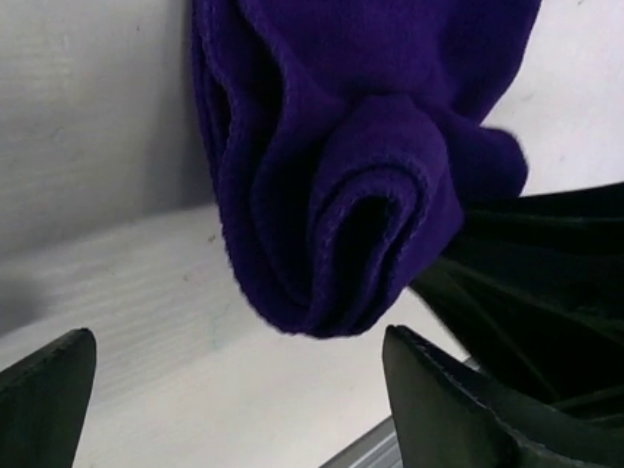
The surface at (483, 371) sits 19.2 cm from the camera.
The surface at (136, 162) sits 15.3 cm from the camera.
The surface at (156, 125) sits 15.2 cm from the camera.
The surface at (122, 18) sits 13.2 cm from the camera.
